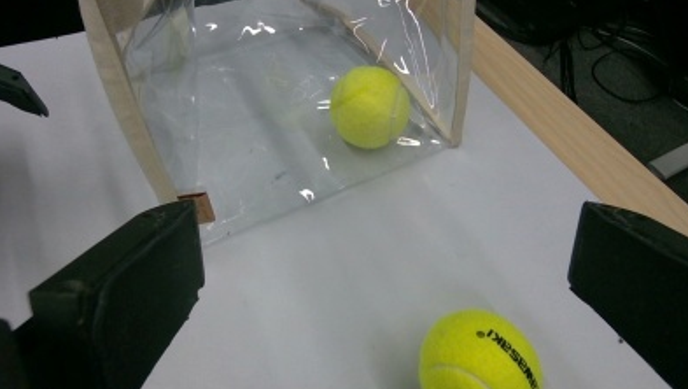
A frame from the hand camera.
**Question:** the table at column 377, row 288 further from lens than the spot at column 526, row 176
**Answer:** no

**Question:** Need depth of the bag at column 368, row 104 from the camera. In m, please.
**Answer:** about 0.289 m

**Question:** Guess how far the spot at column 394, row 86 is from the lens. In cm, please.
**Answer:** about 29.7 cm

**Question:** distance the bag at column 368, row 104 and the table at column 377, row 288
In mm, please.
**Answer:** about 137 mm

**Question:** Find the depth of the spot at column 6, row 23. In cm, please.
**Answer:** about 101.0 cm

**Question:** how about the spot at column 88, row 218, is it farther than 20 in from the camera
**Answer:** no

